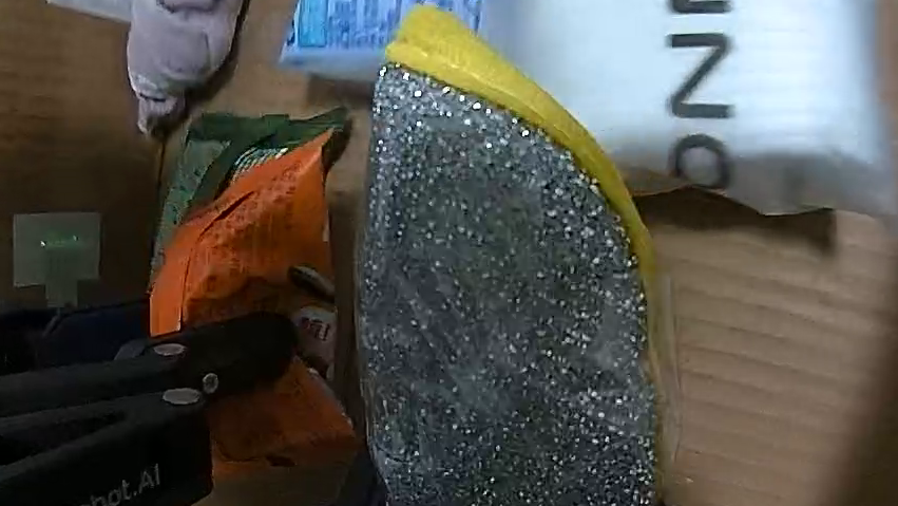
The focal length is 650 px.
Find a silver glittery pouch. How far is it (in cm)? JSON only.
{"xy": [500, 280], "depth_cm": 8.4}
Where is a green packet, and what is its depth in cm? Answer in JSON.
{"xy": [218, 146], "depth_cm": 20.6}
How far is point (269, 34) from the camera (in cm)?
22.4
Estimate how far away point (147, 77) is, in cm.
20.8
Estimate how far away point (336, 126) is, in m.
0.204
